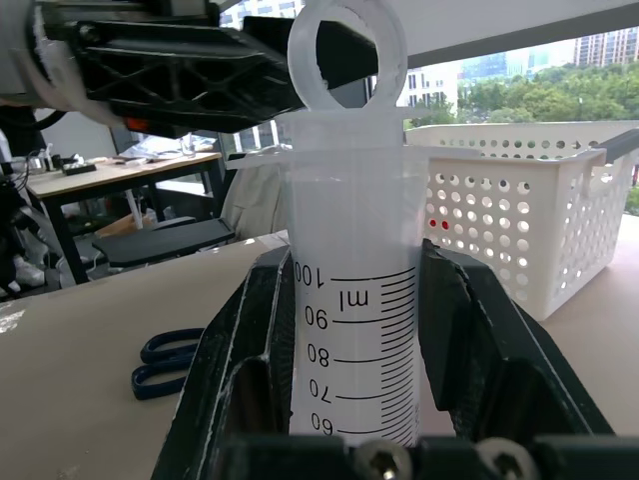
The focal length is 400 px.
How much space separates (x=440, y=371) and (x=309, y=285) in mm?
33

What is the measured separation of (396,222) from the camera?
0.085 m

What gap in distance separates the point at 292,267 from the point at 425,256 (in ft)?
0.100

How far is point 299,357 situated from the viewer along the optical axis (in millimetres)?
96

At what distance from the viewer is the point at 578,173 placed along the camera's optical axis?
0.801 ft

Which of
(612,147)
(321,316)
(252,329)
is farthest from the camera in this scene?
(612,147)

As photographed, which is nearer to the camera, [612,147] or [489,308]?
[489,308]

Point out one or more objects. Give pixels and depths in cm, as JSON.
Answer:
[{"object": "barrel", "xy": [354, 331], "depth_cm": 8.9}]

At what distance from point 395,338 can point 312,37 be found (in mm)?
69

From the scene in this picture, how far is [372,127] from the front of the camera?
0.264 ft

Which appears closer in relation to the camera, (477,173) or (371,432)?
(371,432)

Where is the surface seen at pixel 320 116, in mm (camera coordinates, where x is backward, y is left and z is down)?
(-81, -2, -26)

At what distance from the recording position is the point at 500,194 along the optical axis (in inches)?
11.23

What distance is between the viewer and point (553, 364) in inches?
2.40

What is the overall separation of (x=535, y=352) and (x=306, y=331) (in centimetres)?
4.9

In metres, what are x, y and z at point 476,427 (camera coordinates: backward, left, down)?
(-0.066, -0.028, 0.032)

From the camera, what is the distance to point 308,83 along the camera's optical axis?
88 millimetres

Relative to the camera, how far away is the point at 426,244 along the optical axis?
94 millimetres
